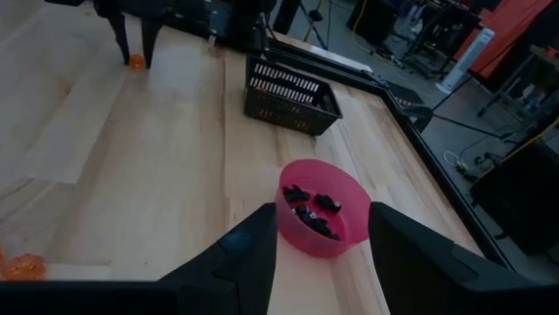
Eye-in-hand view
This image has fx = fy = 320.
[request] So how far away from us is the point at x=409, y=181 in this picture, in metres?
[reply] Roughly 0.53 m.
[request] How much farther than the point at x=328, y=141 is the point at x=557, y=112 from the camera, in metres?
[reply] Roughly 2.00 m.
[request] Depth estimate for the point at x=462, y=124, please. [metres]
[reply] Roughly 3.21 m.
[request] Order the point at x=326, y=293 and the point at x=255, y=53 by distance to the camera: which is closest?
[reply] The point at x=326, y=293.
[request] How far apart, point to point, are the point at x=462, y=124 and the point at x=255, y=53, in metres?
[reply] Roughly 3.21 m.
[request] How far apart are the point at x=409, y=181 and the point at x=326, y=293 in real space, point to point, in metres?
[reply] Roughly 0.30 m.
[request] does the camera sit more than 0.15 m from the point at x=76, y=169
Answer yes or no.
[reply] Yes.
